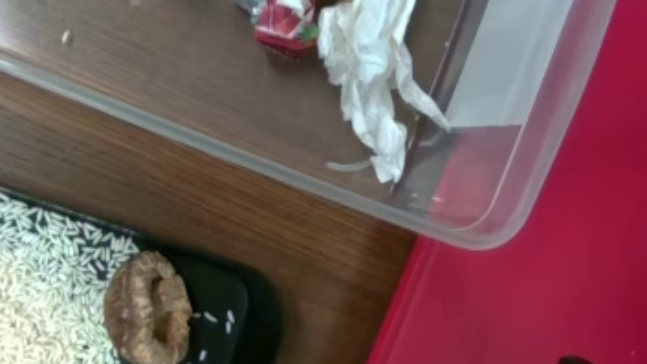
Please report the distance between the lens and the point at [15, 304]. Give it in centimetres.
25.6
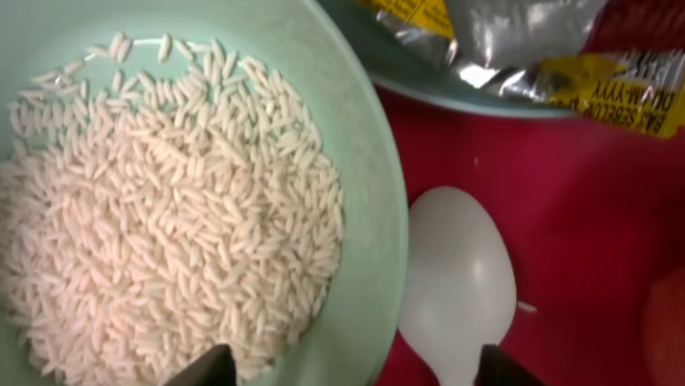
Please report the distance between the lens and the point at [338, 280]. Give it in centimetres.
11.1
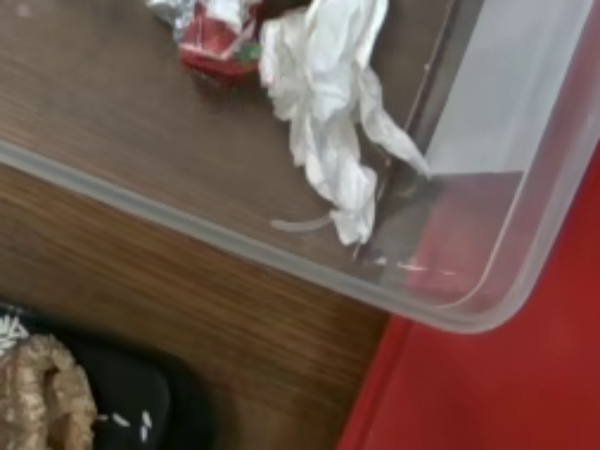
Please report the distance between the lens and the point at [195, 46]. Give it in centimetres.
25.5
